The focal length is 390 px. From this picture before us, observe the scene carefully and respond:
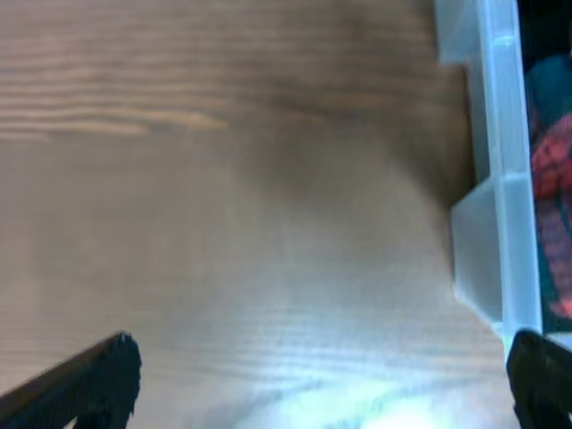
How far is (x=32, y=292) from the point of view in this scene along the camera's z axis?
30.0cm

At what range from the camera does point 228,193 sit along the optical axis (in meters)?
0.28

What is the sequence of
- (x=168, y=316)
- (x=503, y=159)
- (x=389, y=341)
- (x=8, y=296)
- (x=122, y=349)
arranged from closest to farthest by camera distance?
1. (x=122, y=349)
2. (x=503, y=159)
3. (x=389, y=341)
4. (x=168, y=316)
5. (x=8, y=296)

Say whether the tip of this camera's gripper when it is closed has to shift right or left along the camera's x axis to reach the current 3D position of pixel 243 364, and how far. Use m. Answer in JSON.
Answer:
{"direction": "left", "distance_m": 0.035}

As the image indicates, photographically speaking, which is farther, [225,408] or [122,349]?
[225,408]

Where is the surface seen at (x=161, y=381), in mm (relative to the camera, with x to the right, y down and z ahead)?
(-88, 119, 280)

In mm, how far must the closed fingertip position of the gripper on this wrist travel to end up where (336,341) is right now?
178

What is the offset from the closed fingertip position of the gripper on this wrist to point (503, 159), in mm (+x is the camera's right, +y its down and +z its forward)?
(69, -53, 34)

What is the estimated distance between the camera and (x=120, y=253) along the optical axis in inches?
11.47

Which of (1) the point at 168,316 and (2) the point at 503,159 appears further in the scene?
(1) the point at 168,316

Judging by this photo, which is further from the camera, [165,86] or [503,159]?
[165,86]

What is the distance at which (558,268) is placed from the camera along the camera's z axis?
152 mm

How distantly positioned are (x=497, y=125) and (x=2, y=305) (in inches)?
13.70

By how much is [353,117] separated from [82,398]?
23.8 cm

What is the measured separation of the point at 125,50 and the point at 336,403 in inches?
11.80

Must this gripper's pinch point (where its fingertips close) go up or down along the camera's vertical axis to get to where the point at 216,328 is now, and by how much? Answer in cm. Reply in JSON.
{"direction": "down", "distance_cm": 4.6}

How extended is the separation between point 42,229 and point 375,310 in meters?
0.25

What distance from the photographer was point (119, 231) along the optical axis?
0.29 m

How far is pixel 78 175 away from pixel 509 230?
292mm

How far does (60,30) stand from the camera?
311mm

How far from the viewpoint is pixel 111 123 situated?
30.0cm

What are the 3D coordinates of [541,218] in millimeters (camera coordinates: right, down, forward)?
(110, 2, 158)

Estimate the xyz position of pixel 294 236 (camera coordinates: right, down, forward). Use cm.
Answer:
(0.7, 1.6, 27.3)

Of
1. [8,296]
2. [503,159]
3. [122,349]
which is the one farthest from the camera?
[8,296]

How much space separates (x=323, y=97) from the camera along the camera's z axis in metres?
0.28

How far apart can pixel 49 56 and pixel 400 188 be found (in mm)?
286

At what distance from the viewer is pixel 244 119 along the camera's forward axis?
28.4 cm
